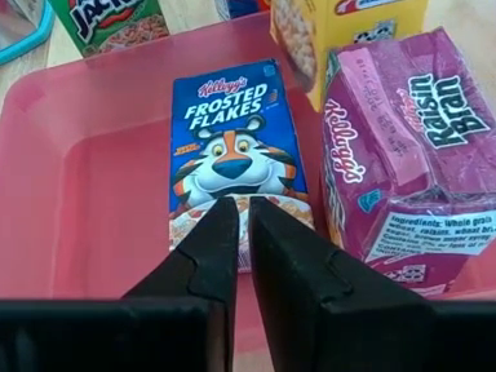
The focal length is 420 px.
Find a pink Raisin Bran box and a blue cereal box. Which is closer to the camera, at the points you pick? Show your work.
Pink Raisin Bran box: pixel (426, 186), depth ≈ 11.9 cm
Blue cereal box: pixel (235, 153), depth ≈ 23.2 cm
Comparison: 11.9 < 23.2
Closer: pink Raisin Bran box
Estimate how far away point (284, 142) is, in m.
0.229
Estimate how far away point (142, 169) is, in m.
0.295
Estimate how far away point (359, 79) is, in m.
0.144
